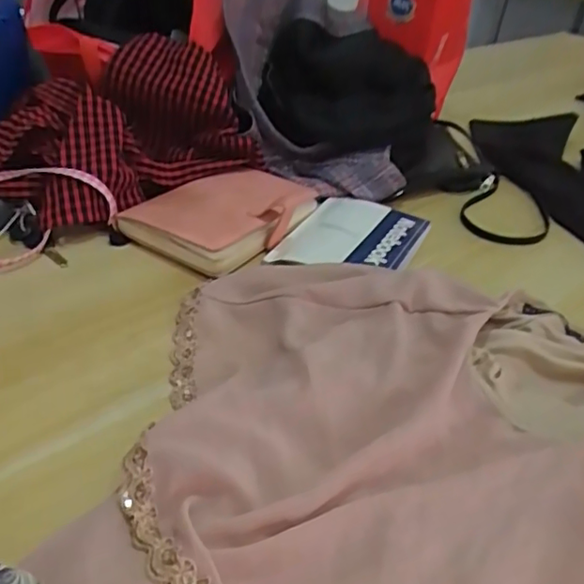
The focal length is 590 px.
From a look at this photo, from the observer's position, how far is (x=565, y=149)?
103.0cm

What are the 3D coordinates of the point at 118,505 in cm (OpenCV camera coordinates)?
(-10.6, 13.1, 36.2)

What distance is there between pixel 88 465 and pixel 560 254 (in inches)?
23.59

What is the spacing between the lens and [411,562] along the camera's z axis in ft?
1.139

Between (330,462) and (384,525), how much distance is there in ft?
0.174

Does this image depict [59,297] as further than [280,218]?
No

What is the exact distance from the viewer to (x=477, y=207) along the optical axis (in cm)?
81.6

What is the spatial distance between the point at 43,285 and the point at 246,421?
0.922ft

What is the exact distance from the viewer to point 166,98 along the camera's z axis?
72.6cm

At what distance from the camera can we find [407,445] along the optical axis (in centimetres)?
41.3

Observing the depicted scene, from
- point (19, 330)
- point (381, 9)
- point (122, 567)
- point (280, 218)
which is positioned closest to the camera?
point (122, 567)

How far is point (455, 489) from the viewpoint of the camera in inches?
15.56

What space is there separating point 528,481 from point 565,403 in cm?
11.6

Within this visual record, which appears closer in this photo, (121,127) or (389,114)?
(121,127)

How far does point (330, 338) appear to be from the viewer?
0.501 metres

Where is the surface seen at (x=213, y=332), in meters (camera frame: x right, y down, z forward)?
(-0.070, 0.037, 0.528)

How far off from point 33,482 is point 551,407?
395mm

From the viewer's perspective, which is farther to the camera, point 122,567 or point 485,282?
point 485,282

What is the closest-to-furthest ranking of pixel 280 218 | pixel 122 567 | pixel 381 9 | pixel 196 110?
pixel 122 567 → pixel 280 218 → pixel 196 110 → pixel 381 9

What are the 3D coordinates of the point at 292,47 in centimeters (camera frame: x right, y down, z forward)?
(0.1, -32.7, 78.8)

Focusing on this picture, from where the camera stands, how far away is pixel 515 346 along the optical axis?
545 mm

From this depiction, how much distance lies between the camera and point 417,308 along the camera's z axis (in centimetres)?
55.8

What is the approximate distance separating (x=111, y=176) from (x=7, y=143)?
12.5 centimetres
